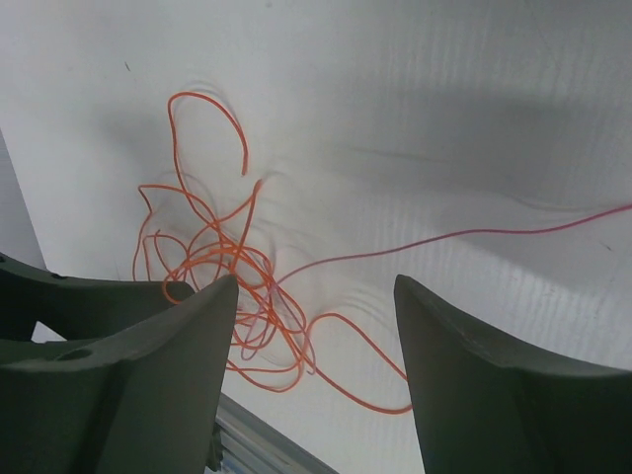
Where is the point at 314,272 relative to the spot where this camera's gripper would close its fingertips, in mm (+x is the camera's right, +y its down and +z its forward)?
(-1, 5, 80)

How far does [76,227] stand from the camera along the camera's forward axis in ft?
1.299

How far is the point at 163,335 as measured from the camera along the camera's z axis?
3.36 inches

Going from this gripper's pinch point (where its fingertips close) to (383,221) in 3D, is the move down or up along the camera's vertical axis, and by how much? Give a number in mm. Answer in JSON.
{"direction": "up", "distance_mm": 24}

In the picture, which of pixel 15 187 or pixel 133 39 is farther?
pixel 15 187

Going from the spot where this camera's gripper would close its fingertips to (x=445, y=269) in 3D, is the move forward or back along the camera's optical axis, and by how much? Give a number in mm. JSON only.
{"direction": "forward", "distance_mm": 31}

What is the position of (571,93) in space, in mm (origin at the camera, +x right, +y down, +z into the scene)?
(87, -48, 133)

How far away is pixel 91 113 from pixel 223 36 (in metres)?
0.164

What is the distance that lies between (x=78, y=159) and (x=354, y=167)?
11.12 inches

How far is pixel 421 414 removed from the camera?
0.113 metres

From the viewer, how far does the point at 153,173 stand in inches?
11.29

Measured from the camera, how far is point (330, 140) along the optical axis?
0.194m

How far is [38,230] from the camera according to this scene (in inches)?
18.32

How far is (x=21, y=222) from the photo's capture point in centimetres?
52.5

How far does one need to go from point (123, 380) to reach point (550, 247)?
6.07 inches

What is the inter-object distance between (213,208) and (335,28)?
0.140m

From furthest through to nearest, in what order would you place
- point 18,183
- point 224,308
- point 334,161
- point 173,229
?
point 18,183 > point 173,229 > point 334,161 > point 224,308

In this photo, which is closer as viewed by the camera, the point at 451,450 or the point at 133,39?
the point at 451,450

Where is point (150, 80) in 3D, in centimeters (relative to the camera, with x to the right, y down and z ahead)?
(-11.2, -10.1, 25.5)

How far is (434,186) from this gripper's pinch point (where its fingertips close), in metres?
0.069

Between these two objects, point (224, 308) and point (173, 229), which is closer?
point (224, 308)

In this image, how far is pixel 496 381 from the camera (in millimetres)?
66

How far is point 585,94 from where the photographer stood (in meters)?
0.131

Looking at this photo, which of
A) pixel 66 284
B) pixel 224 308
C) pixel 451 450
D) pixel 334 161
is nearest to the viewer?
pixel 451 450

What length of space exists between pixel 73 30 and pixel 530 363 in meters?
0.357

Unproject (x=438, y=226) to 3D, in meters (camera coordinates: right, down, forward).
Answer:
(0.055, -0.003, 0.176)

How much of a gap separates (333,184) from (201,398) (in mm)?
127
